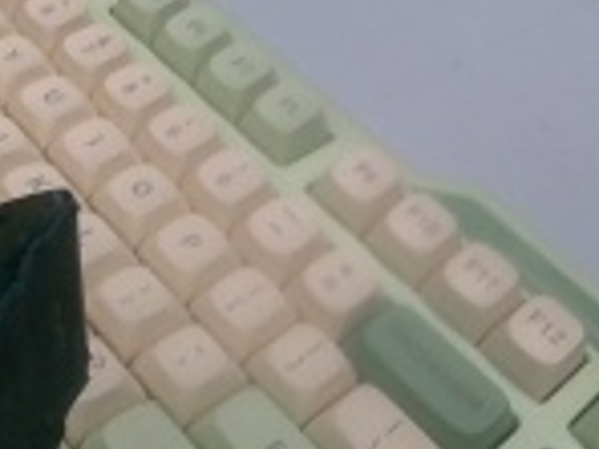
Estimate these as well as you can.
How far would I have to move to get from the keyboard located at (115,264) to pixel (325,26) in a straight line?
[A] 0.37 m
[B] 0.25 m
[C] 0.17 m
[C]
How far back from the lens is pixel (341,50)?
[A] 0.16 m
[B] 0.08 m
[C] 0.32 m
[C]
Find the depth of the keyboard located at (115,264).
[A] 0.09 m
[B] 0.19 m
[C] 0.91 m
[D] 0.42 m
[B]
